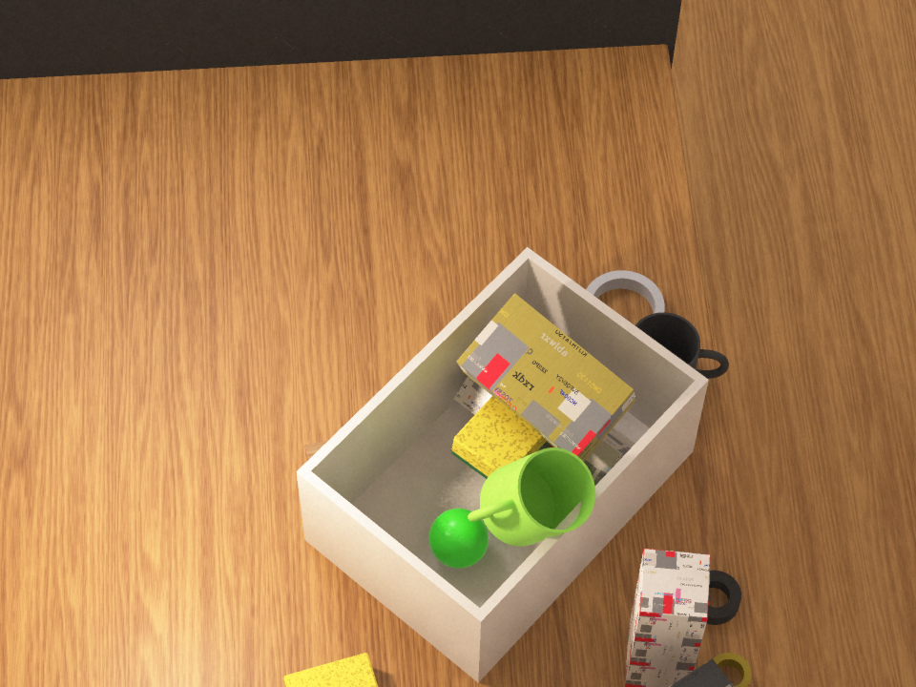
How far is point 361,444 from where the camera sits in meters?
2.398

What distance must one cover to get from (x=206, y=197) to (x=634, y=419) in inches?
23.75

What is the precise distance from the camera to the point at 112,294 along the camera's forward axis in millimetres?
2634

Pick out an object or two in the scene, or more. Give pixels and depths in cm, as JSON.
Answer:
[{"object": "ball", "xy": [458, 538], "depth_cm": 240.2}]

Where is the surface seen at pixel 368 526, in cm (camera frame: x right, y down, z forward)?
(-9.4, 19.2, 229.4)

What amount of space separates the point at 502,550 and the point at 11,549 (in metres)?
0.553

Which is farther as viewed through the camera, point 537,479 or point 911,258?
point 911,258

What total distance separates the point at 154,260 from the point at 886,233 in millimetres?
1539

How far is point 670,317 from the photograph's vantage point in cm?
253.5

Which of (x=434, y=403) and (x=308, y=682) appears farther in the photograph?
(x=434, y=403)

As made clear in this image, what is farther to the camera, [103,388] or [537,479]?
[103,388]

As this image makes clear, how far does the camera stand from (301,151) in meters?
2.743

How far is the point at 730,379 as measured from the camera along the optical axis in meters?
3.583

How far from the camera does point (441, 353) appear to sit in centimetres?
242.6

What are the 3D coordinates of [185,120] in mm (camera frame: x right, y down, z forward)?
(-345, -282, 2765)

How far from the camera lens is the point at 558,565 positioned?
235.5 cm

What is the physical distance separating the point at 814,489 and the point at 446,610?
132.5cm

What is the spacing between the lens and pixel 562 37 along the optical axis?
2.805 metres
